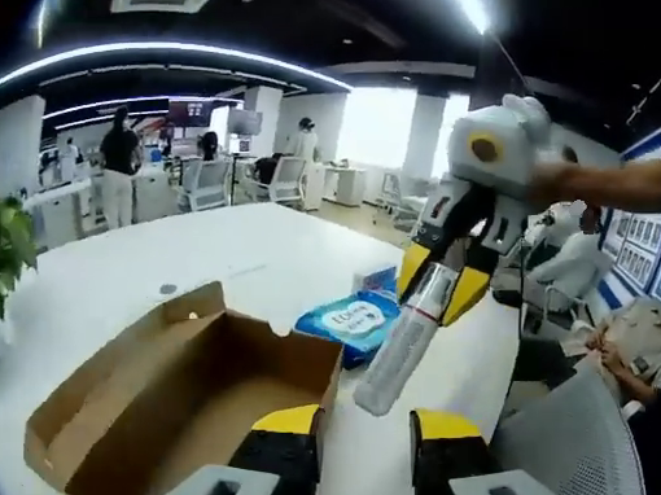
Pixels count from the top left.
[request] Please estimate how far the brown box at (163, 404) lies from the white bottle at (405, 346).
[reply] roughly 24cm
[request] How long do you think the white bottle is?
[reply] roughly 12cm
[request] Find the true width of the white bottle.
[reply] roughly 3cm
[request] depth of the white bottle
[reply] roughly 19cm
